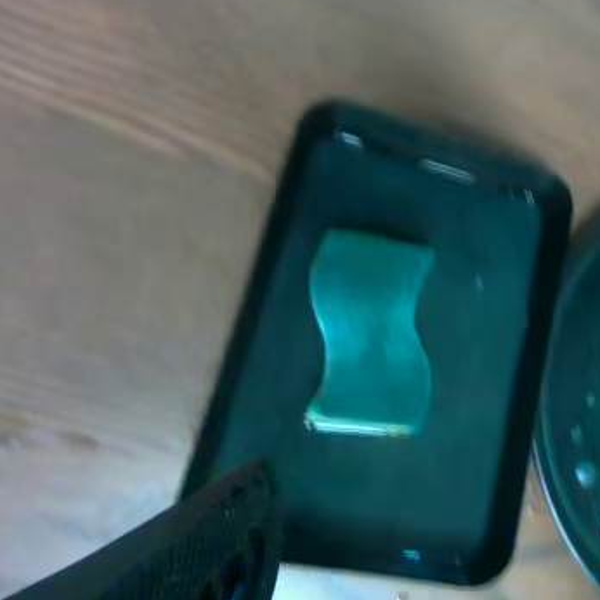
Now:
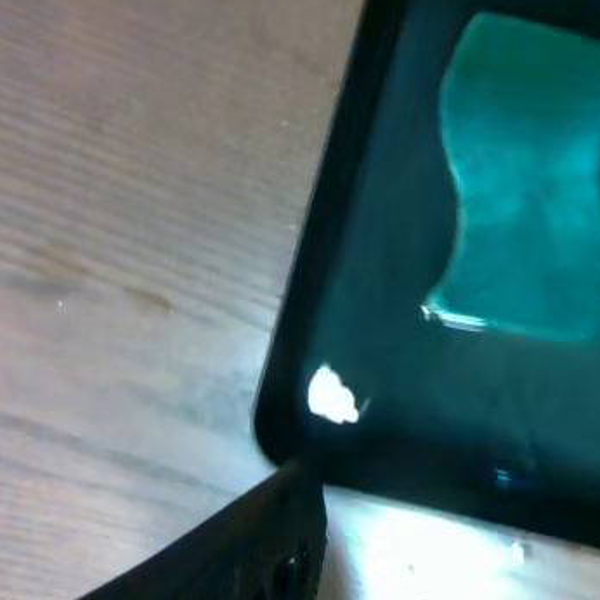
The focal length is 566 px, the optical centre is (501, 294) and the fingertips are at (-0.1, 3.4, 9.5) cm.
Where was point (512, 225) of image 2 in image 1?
[361, 357]
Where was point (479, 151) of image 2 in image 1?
[337, 312]
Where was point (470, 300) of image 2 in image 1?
[337, 407]
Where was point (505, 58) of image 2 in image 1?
[350, 255]
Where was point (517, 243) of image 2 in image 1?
[366, 368]
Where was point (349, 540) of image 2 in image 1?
out of view
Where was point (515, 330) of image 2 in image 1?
[369, 427]
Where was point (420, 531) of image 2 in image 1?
out of view
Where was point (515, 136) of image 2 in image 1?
[359, 301]
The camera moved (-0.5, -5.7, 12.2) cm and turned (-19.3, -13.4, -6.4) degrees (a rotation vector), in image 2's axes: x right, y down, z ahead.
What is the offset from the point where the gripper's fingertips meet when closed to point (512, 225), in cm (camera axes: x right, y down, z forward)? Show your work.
Match in image 1: (361, 357)
Lens distortion: small
Without the rotation = (361, 357) rotated by (19.3, 13.4, 6.4) degrees = (500, 156)
Parallax in y = 156 - 225 = -69 px
Pixels from centre = 156 - 294 = -138 px
Depth = (focal length * move down - pixels from centre * move ahead) / parallax = (566 * (-5.7) - (-138) * 12.2) / (-69) = (-3226.2 - (-1683.6)) / (-69) = -1542.6 / (-69) = 22.4 cm
Right of the camera = (x - centre x) * depth / focal length = (512 - 501) * 22.4 / 566 = 0.4 cm
Down from the camera = (y - centre y) * depth / focal length = (225 - 294) * 22.4 / 566 = -2.7 cm
Offset = (right, down, depth) - fingertips = (0.4, -2.7, 22.4) - (-0.1, 3.4, 9.5) = (0.5, -6.1, 12.9) cm
Between the fingers? no
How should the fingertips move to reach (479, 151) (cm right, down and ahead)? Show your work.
Match in image 1: (337, 312)
Lens distortion: small
Without the rotation = (337, 312) rotated by (19.3, 13.4, 6.4) degrees = (480, 107)
Parallax in y = 107 - 151 = -44 px
Pixels from centre = 107 - 294 = -187 px
Depth = (focal length * move down - pixels from centre * move ahead) / parallax = (566 * (-5.7) - (-187) * 12.2) / (-44) = (-3226.2 - (-2281.4)) / (-44) = -944.8 / (-44) = 21.5 cm
Right of the camera = (x - centre x) * depth / focal length = (479 - 501) * 21.5 / 566 = -0.8 cm
Down from the camera = (y - centre y) * depth / focal length = (151 - 294) * 21.5 / 566 = -5.4 cm
Offset = (right, down, depth) - fingertips = (-0.8, -5.4, 21.5) - (-0.1, 3.4, 9.5) = (-0.7, -8.8, 12.0) cm
Between the fingers? no
